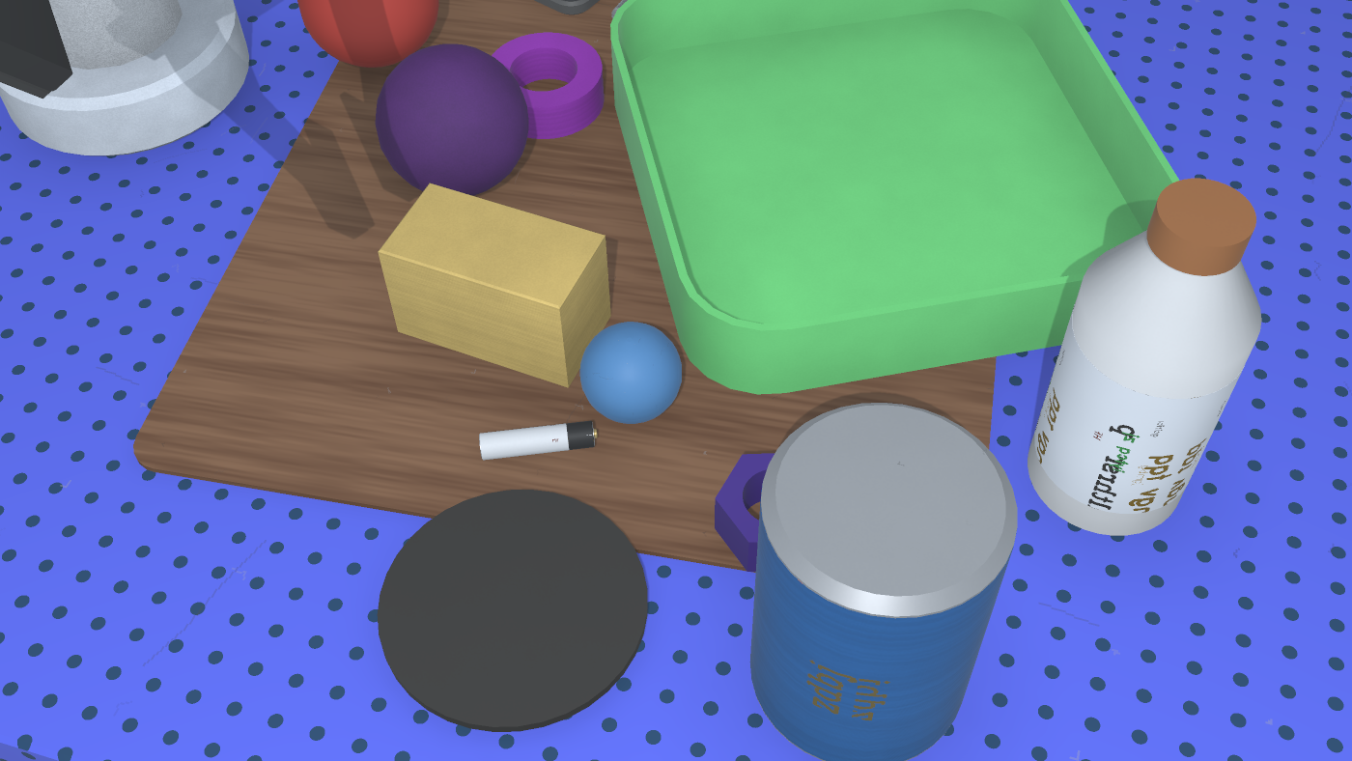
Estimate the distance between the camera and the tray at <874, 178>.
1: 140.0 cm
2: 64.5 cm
2
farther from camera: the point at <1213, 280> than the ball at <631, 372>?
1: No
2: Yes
1
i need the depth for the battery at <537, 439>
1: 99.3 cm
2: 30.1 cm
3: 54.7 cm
3
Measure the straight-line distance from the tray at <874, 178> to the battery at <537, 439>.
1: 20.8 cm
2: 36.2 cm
1
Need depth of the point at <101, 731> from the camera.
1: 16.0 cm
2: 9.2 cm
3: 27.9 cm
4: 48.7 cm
4
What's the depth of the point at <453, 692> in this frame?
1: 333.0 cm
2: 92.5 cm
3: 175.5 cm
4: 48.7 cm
4
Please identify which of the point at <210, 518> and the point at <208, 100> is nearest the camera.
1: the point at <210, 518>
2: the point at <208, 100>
1
